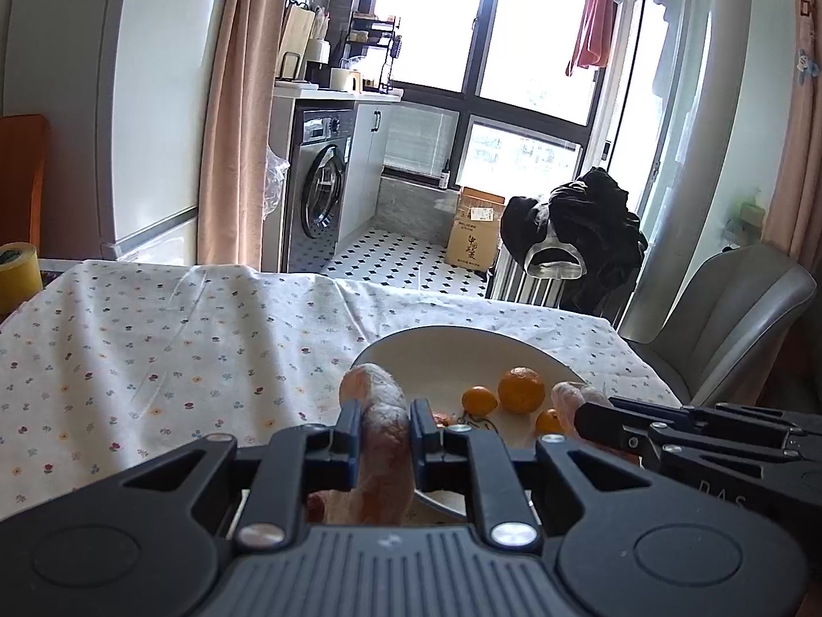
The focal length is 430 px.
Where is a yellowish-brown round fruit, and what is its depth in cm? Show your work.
Pixel: (523, 391)
Edges: (500, 401), (542, 380)
Span in the image = √((542 - 500)² + (401 - 380)²) = 47 px
Actual span ≈ 3.7 cm
Distance from the camera = focal length × actual span / span in the image = 430 × 3.7 / 47 = 33.9 cm
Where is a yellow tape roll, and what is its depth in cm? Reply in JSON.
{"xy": [17, 287], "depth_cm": 32.1}
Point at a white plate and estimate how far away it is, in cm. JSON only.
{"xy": [433, 363], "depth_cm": 35.5}
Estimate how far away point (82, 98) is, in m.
0.673
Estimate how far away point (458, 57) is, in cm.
241.5
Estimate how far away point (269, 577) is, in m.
0.049
